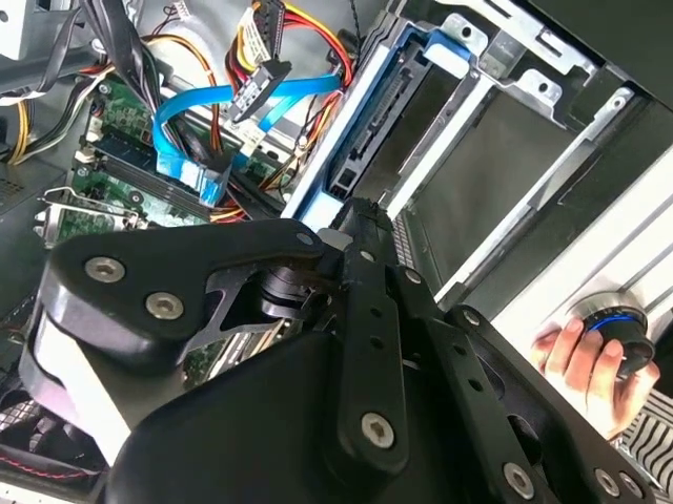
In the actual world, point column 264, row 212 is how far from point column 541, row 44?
About 176 mm
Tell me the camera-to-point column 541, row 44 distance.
About 136 mm
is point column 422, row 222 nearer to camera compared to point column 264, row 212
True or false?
False
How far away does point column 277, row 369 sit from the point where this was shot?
About 74 mm
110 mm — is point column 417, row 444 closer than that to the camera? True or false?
True
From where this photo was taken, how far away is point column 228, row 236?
About 97 mm
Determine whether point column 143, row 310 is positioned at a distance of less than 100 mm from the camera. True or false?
True
